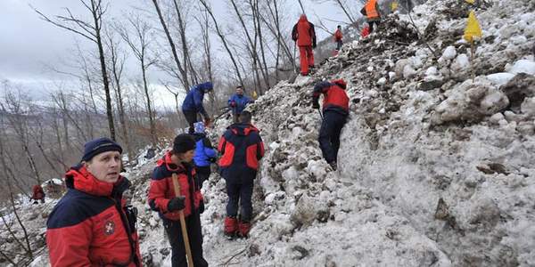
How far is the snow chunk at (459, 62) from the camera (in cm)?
386.9
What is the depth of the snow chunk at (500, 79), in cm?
307.8
